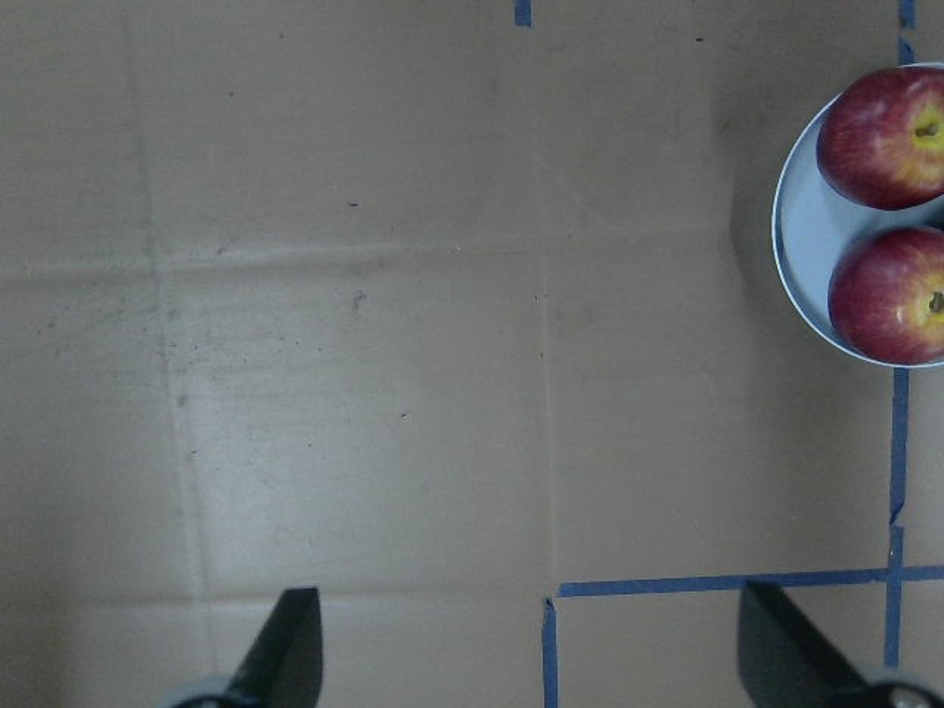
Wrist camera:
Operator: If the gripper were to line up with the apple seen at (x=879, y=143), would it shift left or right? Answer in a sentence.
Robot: To center on the apple seen at (x=879, y=143), the arm must translate right.
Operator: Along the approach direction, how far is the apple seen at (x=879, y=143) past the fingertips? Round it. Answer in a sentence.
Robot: Depth-wise, along the approach, the apple seen at (x=879, y=143) lies in front of the fingers by 0.22 meters.
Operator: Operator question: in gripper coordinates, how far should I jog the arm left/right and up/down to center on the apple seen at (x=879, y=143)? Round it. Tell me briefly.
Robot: Move the gripper 0.20 meters right and 0.15 meters up.
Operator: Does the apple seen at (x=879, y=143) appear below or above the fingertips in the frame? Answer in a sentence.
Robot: In the frame, the apple seen at (x=879, y=143) is above the fingertips.
